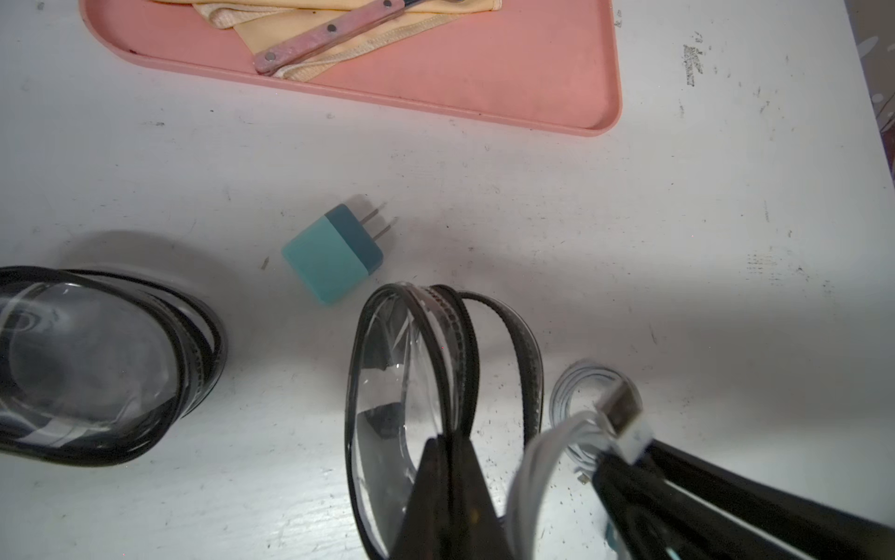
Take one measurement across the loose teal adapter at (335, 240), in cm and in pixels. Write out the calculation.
Actual size ≈ 4.2 cm
Edge pixels: (318, 218), (366, 277)
Size in the image = √((366 - 318)² + (277 - 218)²) = 76 px
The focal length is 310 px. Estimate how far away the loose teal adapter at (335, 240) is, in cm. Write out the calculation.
Depth = focal length × actual size / size in the image = 310 × 4.2 / 76 = 17.1 cm
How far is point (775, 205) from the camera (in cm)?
31.8
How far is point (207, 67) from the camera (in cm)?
20.1
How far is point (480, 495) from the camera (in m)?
0.07
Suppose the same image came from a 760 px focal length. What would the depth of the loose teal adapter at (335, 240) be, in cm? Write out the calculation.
Depth = focal length × actual size / size in the image = 760 × 4.2 / 76 = 42.0 cm
